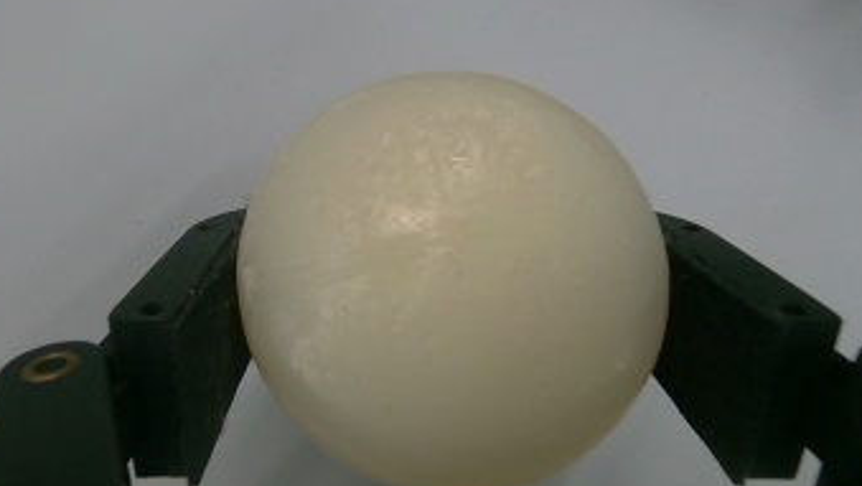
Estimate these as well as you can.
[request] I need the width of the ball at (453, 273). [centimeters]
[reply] about 5.6 centimeters
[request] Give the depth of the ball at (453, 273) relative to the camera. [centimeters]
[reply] about 6.7 centimeters
